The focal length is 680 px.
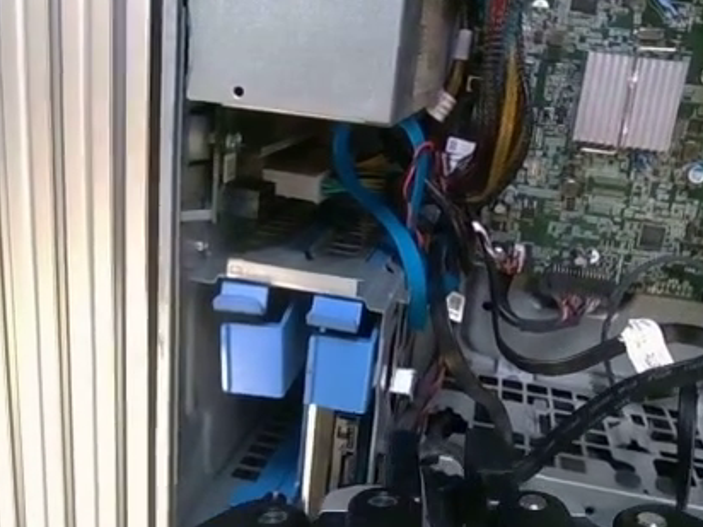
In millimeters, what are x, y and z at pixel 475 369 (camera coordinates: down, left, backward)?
(57, -67, -365)

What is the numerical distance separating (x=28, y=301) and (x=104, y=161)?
0.370ft

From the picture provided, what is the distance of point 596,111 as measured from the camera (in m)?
0.300

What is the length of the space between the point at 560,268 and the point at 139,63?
0.835ft

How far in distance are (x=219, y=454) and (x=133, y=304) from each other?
0.159m

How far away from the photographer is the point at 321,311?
0.710 ft

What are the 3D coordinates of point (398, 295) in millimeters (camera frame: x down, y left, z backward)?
(11, -17, -241)

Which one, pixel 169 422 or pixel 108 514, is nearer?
pixel 169 422

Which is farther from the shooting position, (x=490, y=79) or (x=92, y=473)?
(x=92, y=473)

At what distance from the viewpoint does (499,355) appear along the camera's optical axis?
366 millimetres

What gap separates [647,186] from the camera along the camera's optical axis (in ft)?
1.027

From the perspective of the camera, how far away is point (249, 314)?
22.9 cm

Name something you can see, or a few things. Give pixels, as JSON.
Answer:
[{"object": "wires", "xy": [586, 357]}]

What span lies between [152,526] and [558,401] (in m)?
0.205

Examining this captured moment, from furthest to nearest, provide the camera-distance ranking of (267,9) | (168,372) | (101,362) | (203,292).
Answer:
1. (101,362)
2. (203,292)
3. (168,372)
4. (267,9)

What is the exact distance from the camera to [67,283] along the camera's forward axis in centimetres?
43.3

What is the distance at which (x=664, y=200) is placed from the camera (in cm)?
31.3

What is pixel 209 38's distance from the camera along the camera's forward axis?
0.632 feet
